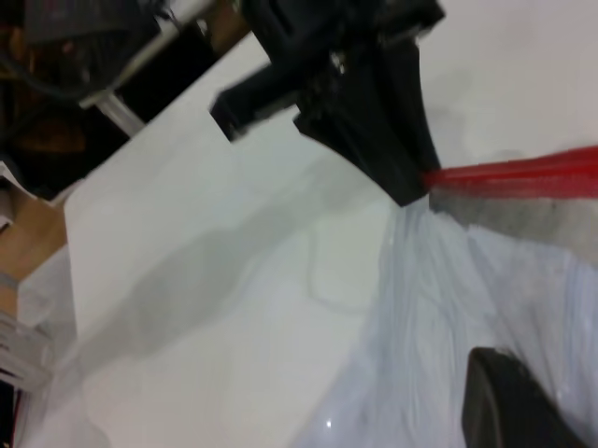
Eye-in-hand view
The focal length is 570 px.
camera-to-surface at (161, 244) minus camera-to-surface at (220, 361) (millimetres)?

roughly 131 mm

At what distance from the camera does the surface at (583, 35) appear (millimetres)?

roughly 409 mm

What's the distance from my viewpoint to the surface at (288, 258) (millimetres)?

roughly 447 mm

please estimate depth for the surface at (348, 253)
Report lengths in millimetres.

roughly 412 mm

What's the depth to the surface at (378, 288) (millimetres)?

roughly 375 mm

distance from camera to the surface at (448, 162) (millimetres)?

roughly 407 mm

